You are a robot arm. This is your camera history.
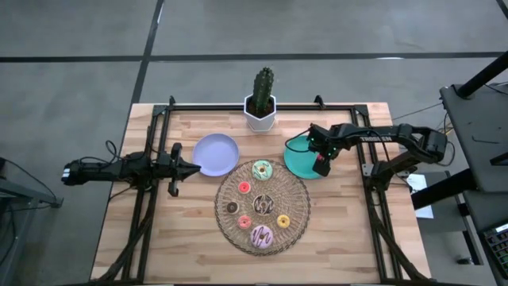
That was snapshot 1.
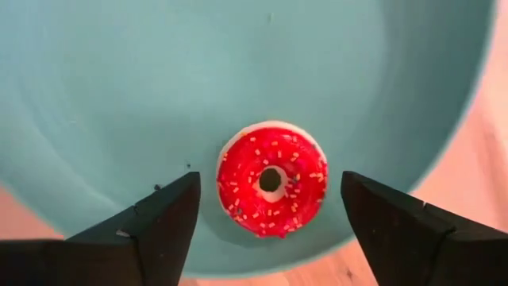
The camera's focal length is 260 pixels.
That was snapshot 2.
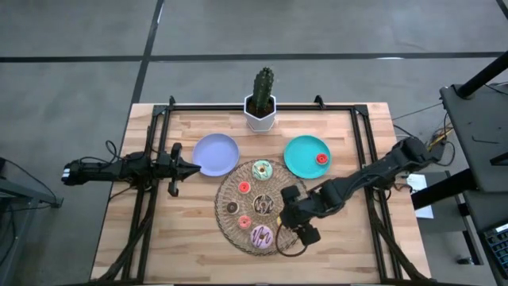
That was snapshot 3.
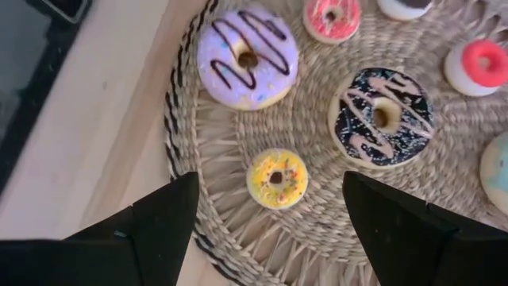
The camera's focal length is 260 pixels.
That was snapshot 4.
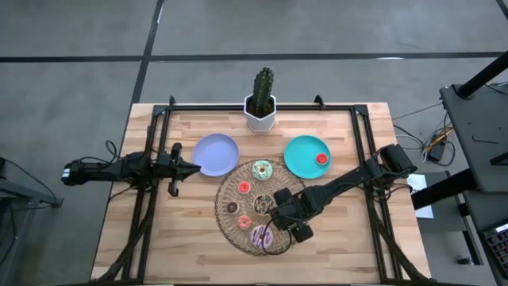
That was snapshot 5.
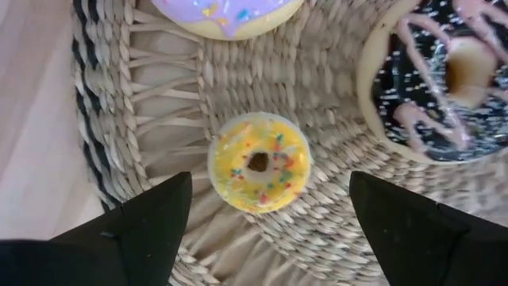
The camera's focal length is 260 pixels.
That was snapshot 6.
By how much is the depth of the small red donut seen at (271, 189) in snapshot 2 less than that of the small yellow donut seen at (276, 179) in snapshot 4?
9.6 cm
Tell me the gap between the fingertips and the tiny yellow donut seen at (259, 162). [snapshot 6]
1.7 cm
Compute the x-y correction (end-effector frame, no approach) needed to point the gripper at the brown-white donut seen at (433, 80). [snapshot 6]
6.5 cm right; 4.2 cm up
